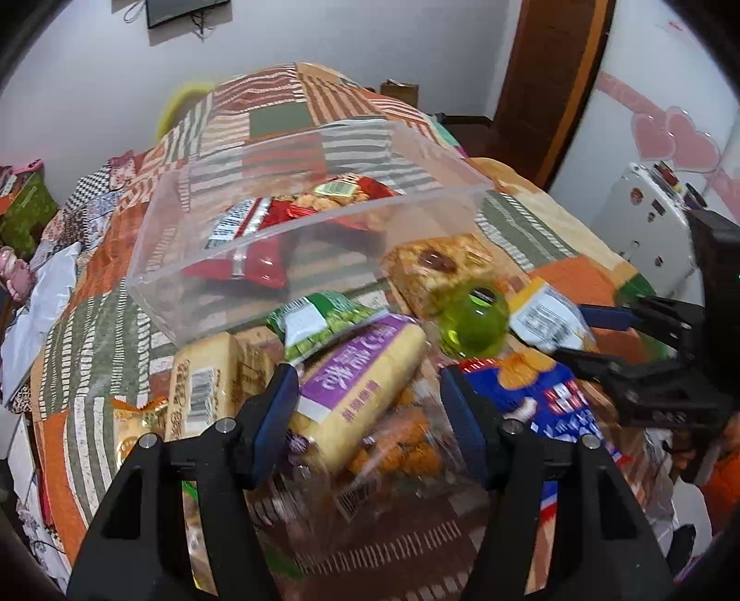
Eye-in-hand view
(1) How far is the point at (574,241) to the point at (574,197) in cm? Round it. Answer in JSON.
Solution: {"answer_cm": 109}
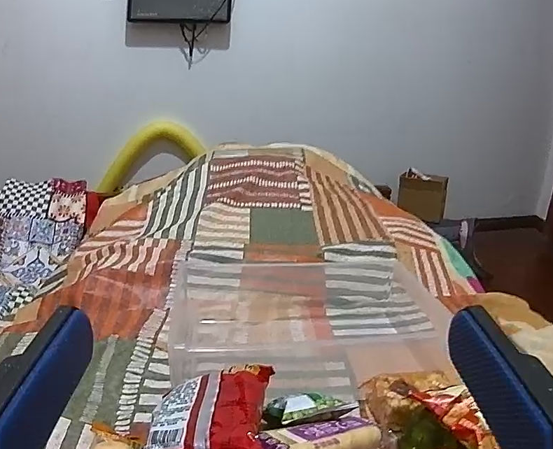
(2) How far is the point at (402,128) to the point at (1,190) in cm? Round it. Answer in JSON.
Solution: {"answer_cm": 163}
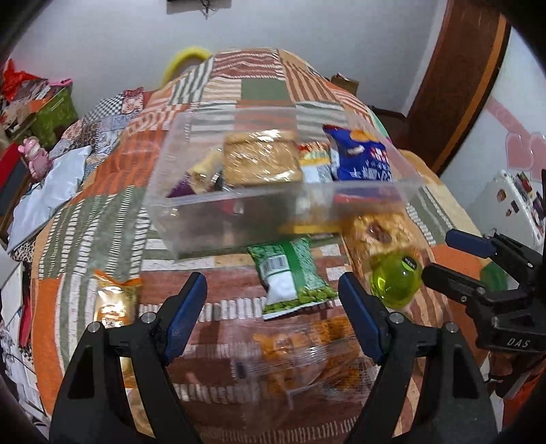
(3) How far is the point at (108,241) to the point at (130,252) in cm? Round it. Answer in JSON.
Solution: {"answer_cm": 4}
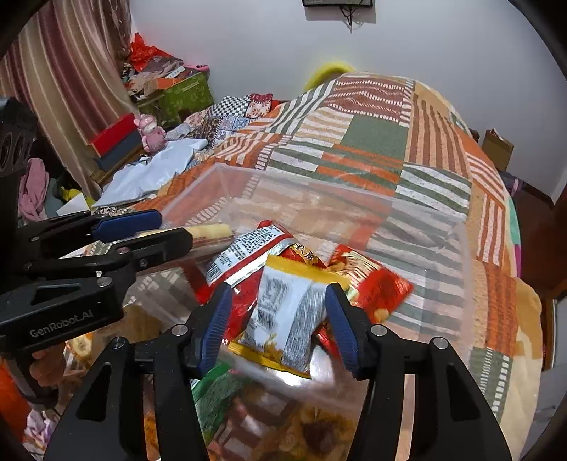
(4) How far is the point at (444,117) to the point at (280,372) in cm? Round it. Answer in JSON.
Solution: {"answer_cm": 61}
